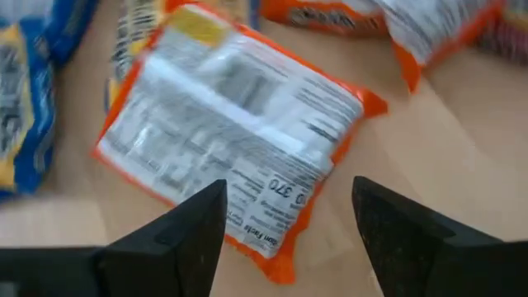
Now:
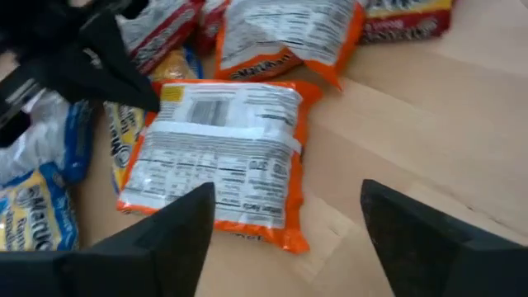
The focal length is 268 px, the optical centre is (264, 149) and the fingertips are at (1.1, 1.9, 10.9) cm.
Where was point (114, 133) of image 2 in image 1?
[123, 33]
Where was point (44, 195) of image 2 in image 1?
[22, 59]
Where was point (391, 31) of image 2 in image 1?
[514, 46]
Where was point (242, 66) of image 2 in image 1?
[310, 4]
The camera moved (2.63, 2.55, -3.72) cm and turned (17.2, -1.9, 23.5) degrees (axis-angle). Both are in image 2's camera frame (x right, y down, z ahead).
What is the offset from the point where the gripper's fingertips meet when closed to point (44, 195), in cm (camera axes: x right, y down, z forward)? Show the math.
In image 1: (22, 59)
Lens distortion: small
Corrected for the turn = (22, 59) rotated by (-17.2, 1.9, -23.5) degrees = (38, 239)
Parallax in y = 239 - 195 = 44 px
Pixels from centre = 239 - 149 = 90 px
Depth = (focal length * move down - pixels from centre * move ahead) / parallax = (268 * 2.55 - 90 * (-3.72)) / 44 = (683.4 - (-334.8)) / 44 = 1018.2 / 44 = 23.1 cm
Right of the camera: about -19.1 cm
Down from the camera: about 4.0 cm
From the fingertips = (right, down, depth) - fingertips = (-19.1, 4.0, 23.1) - (1.1, 1.9, 10.9) = (-20.2, 2.1, 12.2) cm
Between the fingers? no
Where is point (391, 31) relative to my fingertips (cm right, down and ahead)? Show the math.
In image 1: (514, 46)
Lens distortion: small
Corrected for the turn = (514, 46) rotated by (-17.2, 1.9, -23.5) degrees = (459, 45)
Parallax in x = 459 - 391 = 68 px
Pixels from centre = 459 - 264 = 195 px
Depth = (focal length * move right - pixels from centre * move ahead) / parallax = (268 * 2.63 - 195 * (-3.72)) / 68 = (704.84 - (-725.4)) / 68 = 1430.24 / 68 = 21.0 cm
Right of the camera: about 10.1 cm
Down from the camera: about -9.3 cm
From the fingertips = (right, down, depth) - fingertips = (10.1, -9.3, 21.0) - (1.1, 1.9, 10.9) = (9.0, -11.2, 10.1) cm
Between the fingers? no
